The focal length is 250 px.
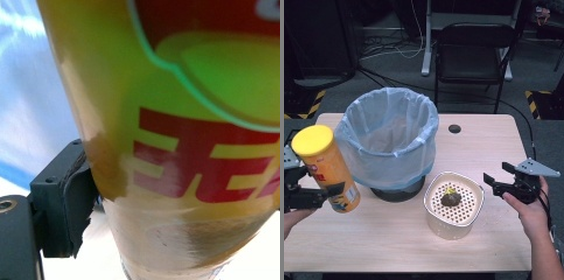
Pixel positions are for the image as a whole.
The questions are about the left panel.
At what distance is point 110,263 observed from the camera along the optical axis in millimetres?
320

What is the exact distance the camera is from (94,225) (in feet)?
1.16

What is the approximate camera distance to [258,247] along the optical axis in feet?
1.09

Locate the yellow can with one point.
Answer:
[219,117]

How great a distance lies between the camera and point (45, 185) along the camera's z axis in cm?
7.4

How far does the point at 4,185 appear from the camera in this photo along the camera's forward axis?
1.287 feet

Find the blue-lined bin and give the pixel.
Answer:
(4, 99)
